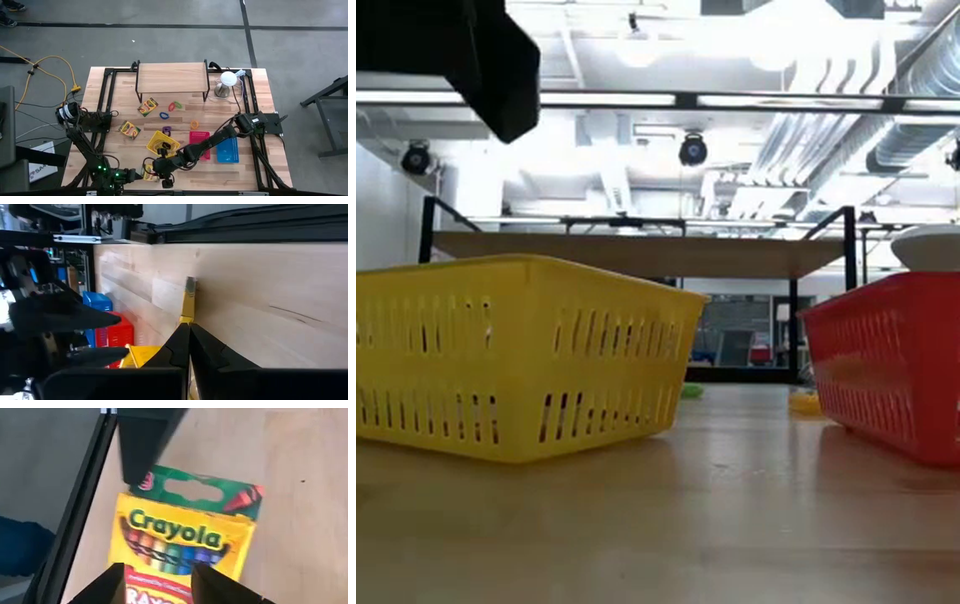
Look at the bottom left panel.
To line the gripper up with the crayon box seen at (182, 572) in its own frame, it must move 19 mm down.
Only counting the approach direction, the crayon box seen at (182, 572) is forward of the fingertip plane by 32 mm.
In this image, the crayon box seen at (182, 572) sits on the gripper's right.
